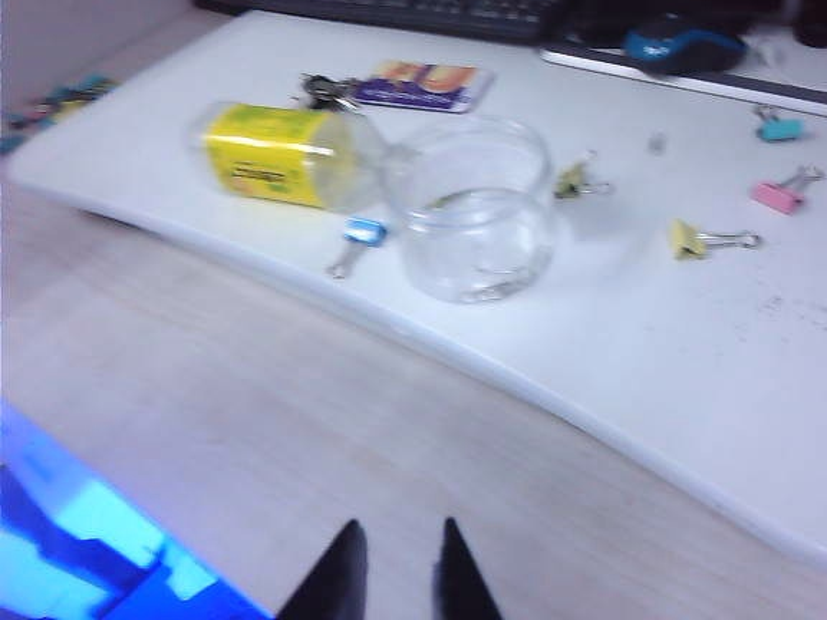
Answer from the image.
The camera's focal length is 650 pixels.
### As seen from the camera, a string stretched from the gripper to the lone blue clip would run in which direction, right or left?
left

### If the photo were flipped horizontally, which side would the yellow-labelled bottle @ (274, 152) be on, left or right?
right

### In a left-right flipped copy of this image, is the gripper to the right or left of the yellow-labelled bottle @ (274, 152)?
left

